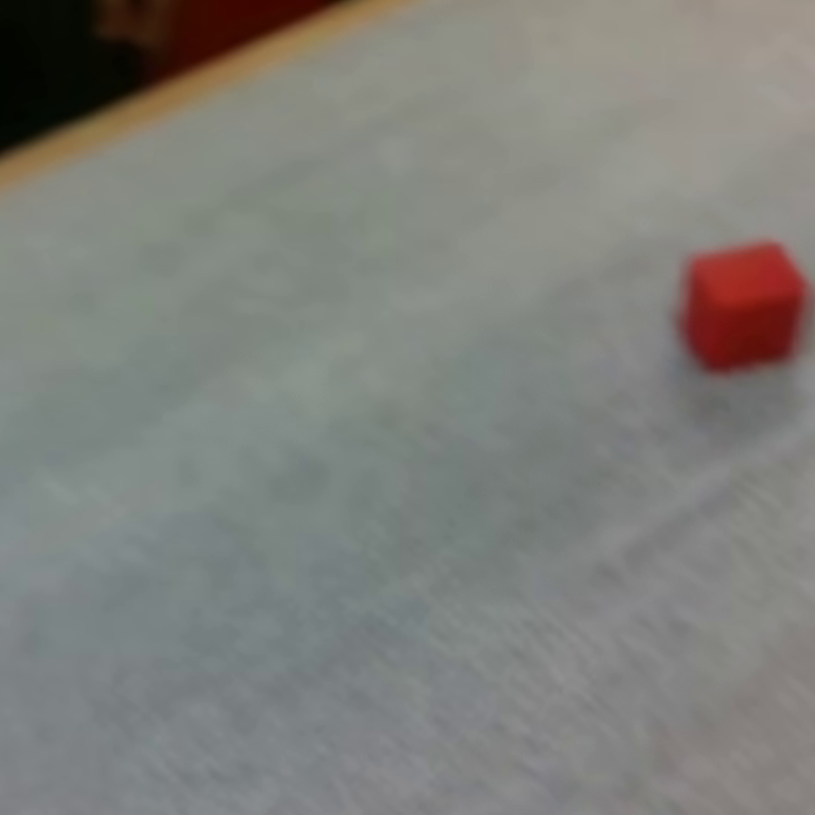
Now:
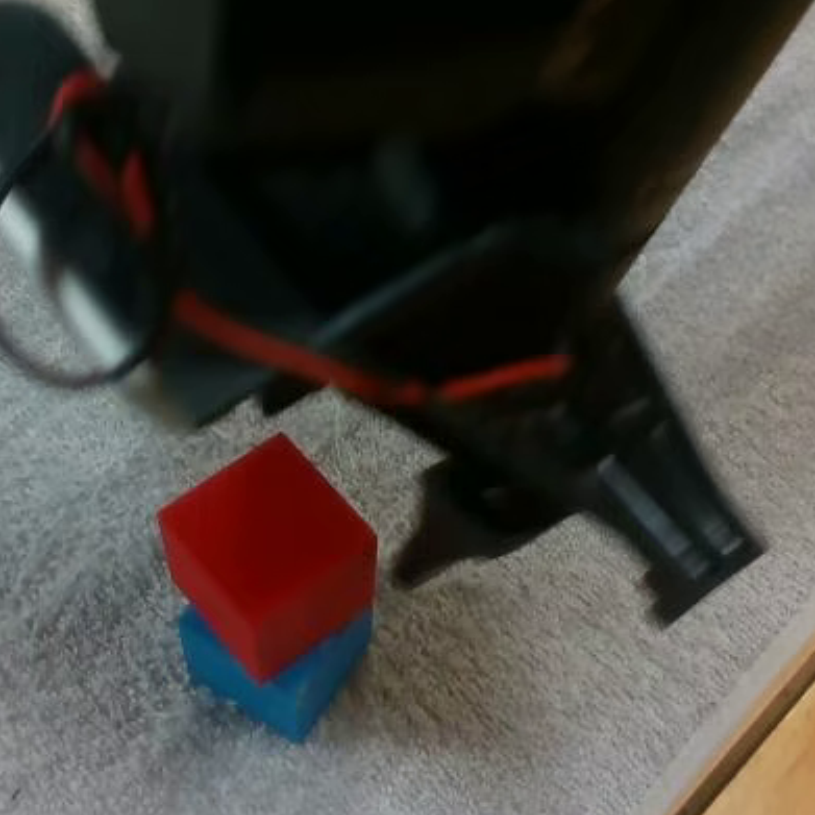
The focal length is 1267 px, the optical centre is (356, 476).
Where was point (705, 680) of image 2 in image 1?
out of view
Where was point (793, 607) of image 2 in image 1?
out of view
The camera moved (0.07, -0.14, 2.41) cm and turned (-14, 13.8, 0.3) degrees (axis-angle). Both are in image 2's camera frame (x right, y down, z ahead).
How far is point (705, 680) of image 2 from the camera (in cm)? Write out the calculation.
In image 1: out of view, so can't triangulate
Depth ≈ 29.5 cm
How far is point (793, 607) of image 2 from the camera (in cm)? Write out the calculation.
In image 1: out of view, so can't triangulate
Depth ≈ 30.6 cm
